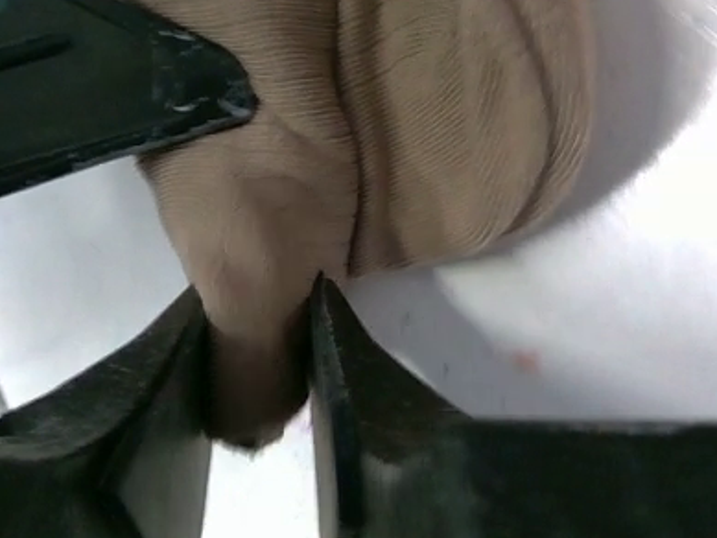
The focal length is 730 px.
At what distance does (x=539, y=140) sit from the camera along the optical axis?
0.369ft

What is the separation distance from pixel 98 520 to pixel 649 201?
3.55 inches

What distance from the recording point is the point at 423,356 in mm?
154

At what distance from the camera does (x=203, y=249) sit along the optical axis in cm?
13.5

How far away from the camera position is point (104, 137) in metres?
0.131

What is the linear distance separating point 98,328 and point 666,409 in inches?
7.74

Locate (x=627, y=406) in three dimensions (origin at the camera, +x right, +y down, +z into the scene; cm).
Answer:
(4.4, 2.2, 12.5)

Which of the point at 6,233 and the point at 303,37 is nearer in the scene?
the point at 303,37

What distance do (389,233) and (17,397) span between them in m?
0.259

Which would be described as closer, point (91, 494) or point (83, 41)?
point (91, 494)

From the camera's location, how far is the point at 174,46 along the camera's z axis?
0.126m

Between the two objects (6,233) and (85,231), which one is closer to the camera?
(85,231)

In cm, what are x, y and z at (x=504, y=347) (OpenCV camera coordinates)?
(2.7, 1.4, 14.0)

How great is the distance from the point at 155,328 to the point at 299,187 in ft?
0.130

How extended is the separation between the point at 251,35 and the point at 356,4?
2.0 cm

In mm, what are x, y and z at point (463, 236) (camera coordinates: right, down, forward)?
(18, -6, 132)

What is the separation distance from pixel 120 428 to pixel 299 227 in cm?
6.7

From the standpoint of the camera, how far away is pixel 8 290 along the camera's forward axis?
31.4 centimetres

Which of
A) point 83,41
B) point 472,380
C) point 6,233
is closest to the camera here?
point 83,41

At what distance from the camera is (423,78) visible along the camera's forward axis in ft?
0.419

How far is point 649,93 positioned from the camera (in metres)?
0.111

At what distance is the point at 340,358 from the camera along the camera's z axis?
10.1 cm

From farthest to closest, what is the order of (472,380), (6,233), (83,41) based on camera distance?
(6,233) → (472,380) → (83,41)
